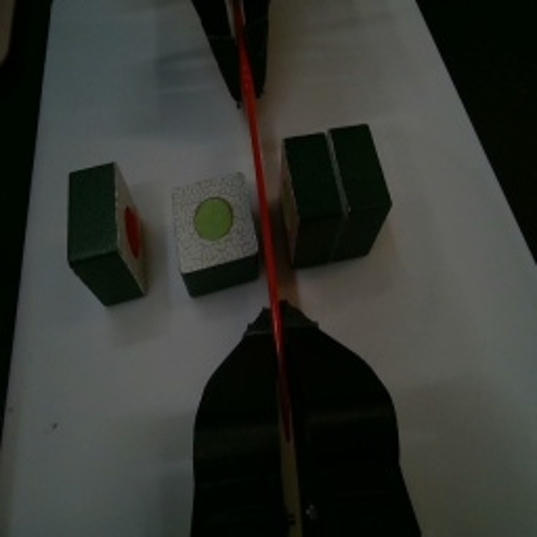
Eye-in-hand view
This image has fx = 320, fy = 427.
Ignore everything else; how wide is the sushi roll, in centimeters? Roughly is fine. Number only.
=> 3
How far away from the viewer does the white cutting board sit, in centimeters? Roughly is fine. Number only.
=> 14
